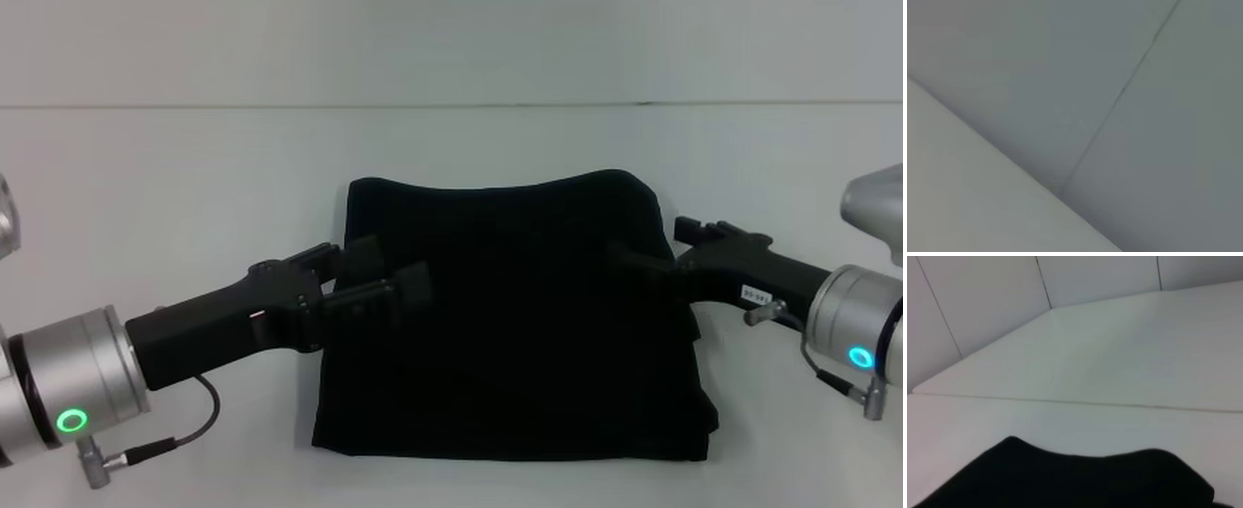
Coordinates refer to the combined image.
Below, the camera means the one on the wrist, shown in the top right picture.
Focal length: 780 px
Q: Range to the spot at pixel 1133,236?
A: approx. 87.2 centimetres
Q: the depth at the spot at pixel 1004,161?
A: approx. 92.7 centimetres
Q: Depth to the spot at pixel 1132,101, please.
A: approx. 89.4 centimetres
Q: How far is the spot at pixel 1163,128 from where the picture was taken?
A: approx. 87.2 centimetres
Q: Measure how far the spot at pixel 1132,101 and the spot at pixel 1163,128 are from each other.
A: approx. 5.1 centimetres
